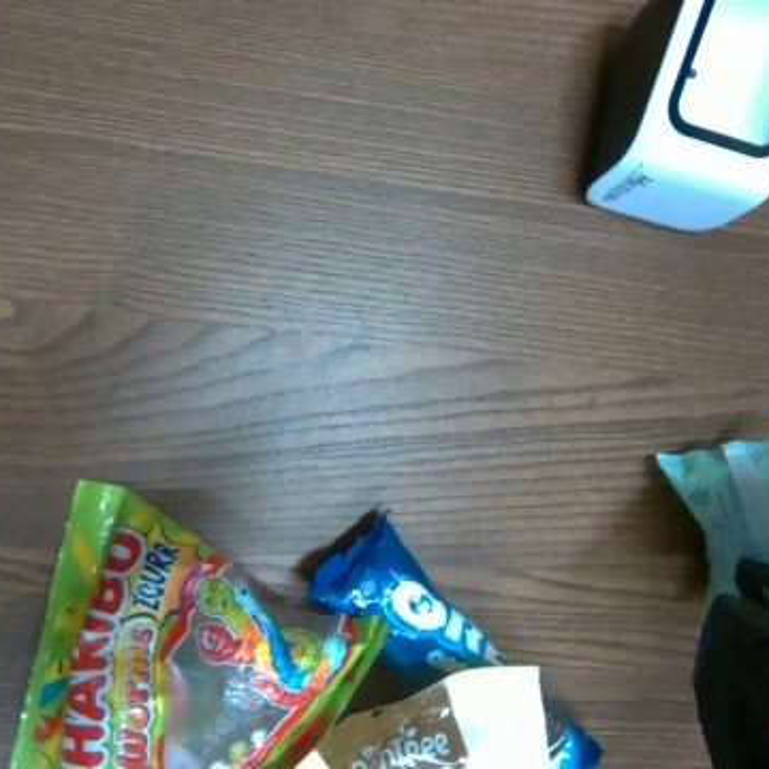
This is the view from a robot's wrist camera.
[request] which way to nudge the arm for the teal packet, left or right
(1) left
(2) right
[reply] 2
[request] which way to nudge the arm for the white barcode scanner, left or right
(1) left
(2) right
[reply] 2
